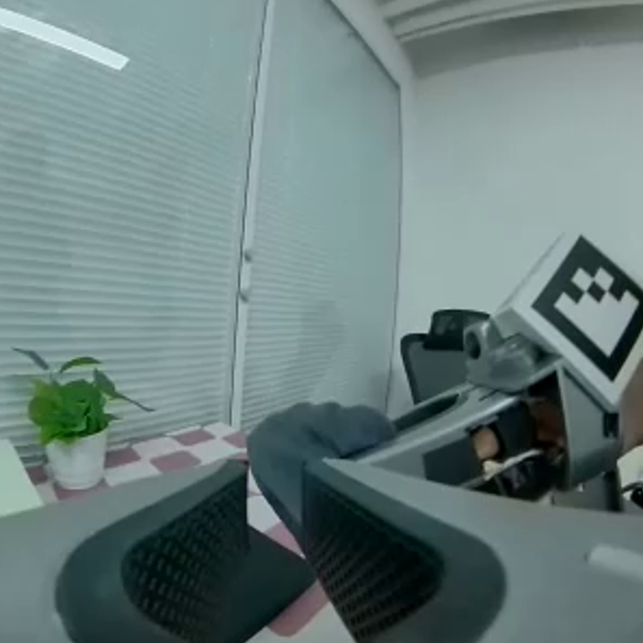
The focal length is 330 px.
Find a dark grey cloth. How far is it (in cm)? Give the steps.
Pixel: (330, 431)
Opposite edges: (268, 503), (344, 408)
Apparent span = √((344 - 268)² + (503 - 408)²) = 122 px
True span ≈ 6.4 cm
Distance = focal length × true span / apparent span = 330 × 6.4 / 122 = 17.3 cm
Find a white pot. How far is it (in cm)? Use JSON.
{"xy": [79, 462], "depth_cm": 42.4}
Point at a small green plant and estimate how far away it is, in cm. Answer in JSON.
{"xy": [66, 408], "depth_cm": 44.2}
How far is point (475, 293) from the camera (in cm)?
144.1
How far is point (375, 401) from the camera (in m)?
1.539
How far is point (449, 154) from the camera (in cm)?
153.0
